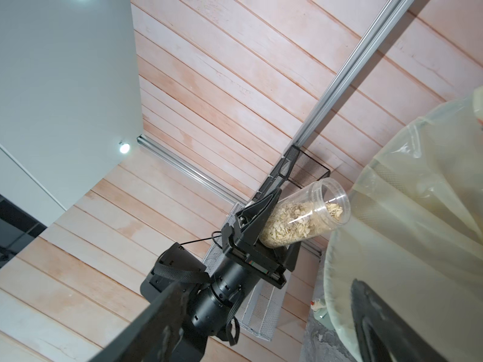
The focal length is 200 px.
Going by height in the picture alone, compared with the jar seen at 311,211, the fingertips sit lower.
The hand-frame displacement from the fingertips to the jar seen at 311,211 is 4.4 cm right, 3.8 cm down and 11.6 cm forward.
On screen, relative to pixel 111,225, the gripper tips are lower.
